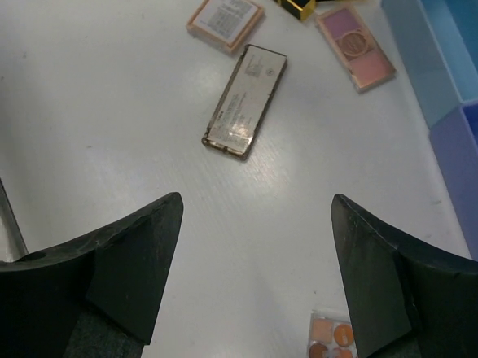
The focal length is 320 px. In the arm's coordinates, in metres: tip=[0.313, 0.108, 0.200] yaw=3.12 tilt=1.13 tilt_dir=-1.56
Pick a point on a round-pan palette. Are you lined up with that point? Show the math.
Round-pan palette: pixel (332, 338)
Going straight down, the gripper lands at: (275, 225)
Gap right in the picture ~ 0.054 m
Gap up in the picture ~ -0.105 m
Picture right, in the arm's axes = (cos(yaw), sin(yaw)) = (cos(3.12), sin(3.12)) = (-1.000, 0.022)
Picture up, in the arm's axes = (-sin(yaw), cos(yaw)) = (-0.022, -1.000)
Move = gap right * picture right + gap up * picture up = 0.054 * (-1.000, 0.022) + (-0.105) * (-0.022, -1.000) = (-0.052, 0.106) m
New position = tip + move = (0.313, 0.108) + (-0.052, 0.106) = (0.261, 0.214) m
Length of the move = sqrt((-0.052)**2 + 0.106**2) = 0.118 m
Lined up (within 0.02 m)? 0.118 >= 0.02, so no
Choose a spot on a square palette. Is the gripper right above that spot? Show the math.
Square palette: pixel (225, 19)
Going straight down, the gripper lands at: (275, 225)
Gap right in the picture ~ -0.058 m
Gap up in the picture ~ 0.239 m
Picture right, in the arm's axes = (cos(yaw), sin(yaw)) = (cos(3.12), sin(3.12)) = (-1.000, 0.022)
Picture up, in the arm's axes = (-sin(yaw), cos(yaw)) = (-0.022, -1.000)
Move = gap right * picture right + gap up * picture up = -0.058 * (-1.000, 0.022) + 0.239 * (-0.022, -1.000) = (0.053, -0.240) m
New position = tip + move = (0.313, 0.108) + (0.053, -0.240) = (0.366, -0.132) m
Length of the move = sqrt(0.053**2 + (-0.240)**2) = 0.246 m
Lined up (within 0.02 m)? 0.246 >= 0.02, so no
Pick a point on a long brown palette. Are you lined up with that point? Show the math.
Long brown palette: pixel (244, 100)
Going straight down, the gripper lands at: (275, 225)
Gap right in the picture ~ -0.033 m
Gap up in the picture ~ 0.134 m
Picture right, in the arm's axes = (cos(yaw), sin(yaw)) = (cos(3.12), sin(3.12)) = (-1.000, 0.022)
Picture up, in the arm's axes = (-sin(yaw), cos(yaw)) = (-0.022, -1.000)
Move = gap right * picture right + gap up * picture up = -0.033 * (-1.000, 0.022) + 0.134 * (-0.022, -1.000) = (0.030, -0.135) m
New position = tip + move = (0.313, 0.108) + (0.030, -0.135) = (0.343, -0.027) m
Length of the move = sqrt(0.030**2 + (-0.135)**2) = 0.138 m
Lined up (within 0.02 m)? 0.138 >= 0.02, so no
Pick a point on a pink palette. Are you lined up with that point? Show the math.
Pink palette: pixel (355, 47)
Going straight down, the gripper lands at: (275, 225)
Gap right in the picture ~ 0.091 m
Gap up in the picture ~ 0.196 m
Picture right, in the arm's axes = (cos(yaw), sin(yaw)) = (cos(3.12), sin(3.12)) = (-1.000, 0.022)
Picture up, in the arm's axes = (-sin(yaw), cos(yaw)) = (-0.022, -1.000)
Move = gap right * picture right + gap up * picture up = 0.091 * (-1.000, 0.022) + 0.196 * (-0.022, -1.000) = (-0.095, -0.194) m
New position = tip + move = (0.313, 0.108) + (-0.095, -0.194) = (0.218, -0.086) m
Length of the move = sqrt((-0.095)**2 + (-0.194)**2) = 0.216 m
Lined up (within 0.02 m)? 0.216 >= 0.02, so no
